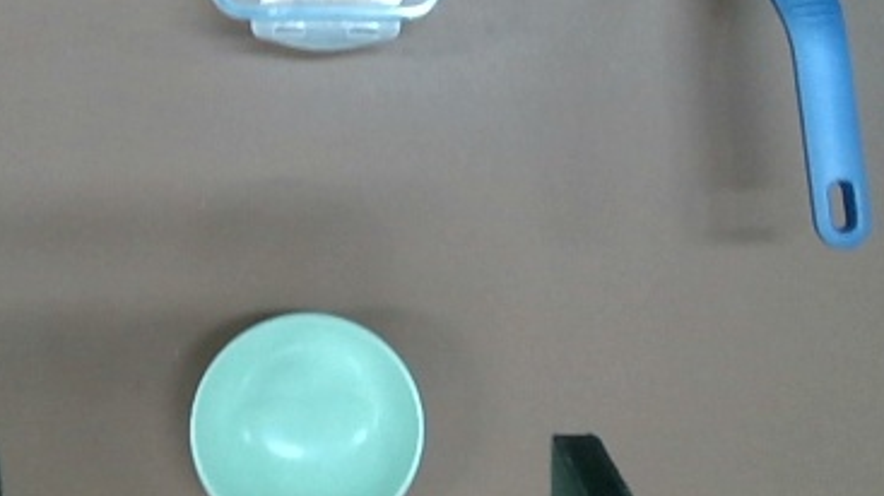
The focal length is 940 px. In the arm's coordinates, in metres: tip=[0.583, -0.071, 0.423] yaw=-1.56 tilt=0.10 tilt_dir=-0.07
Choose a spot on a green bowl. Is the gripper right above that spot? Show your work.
Green bowl: at (307, 427)
Where the gripper would land: (310, 198)
Error right in the image ≈ -0.004 m
Error up in the image ≈ -0.144 m
Image right, in the arm's axes = (cos(yaw), sin(yaw)) = (cos(-1.56), sin(-1.56)) = (0.011, -1.000)
Image up, in the arm's axes = (-sin(yaw), cos(yaw)) = (1.000, 0.011)
Move = error right × image right + error up × image up = -0.004 × (0.011, -1.000) + (-0.144) × (1.000, 0.011) = (-0.144, 0.002) m
New position = tip + move = (0.583, -0.071) + (-0.144, 0.002) = (0.439, -0.069) m
Length of the move = √((-0.144)² + 0.002²) = 0.144 m
Lined up (within 0.02 m)? 0.144 ≥ 0.02, so no
